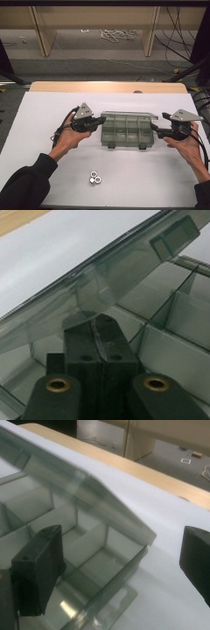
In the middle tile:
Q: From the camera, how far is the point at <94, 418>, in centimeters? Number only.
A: 8.2
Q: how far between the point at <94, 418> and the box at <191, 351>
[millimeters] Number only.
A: 127
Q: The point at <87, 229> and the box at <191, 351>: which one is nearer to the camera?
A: box at <191, 351>
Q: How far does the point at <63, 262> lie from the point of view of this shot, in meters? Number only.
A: 0.328
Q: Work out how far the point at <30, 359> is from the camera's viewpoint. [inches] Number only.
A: 8.7
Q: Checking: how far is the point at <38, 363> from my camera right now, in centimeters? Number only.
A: 22.0
